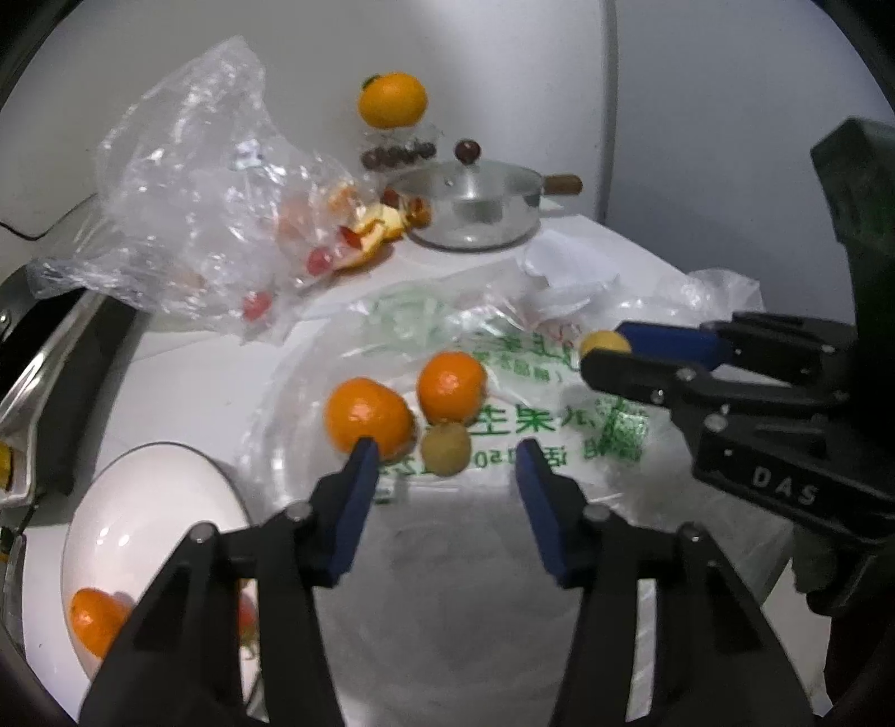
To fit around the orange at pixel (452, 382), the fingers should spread 3.5 centimeters.
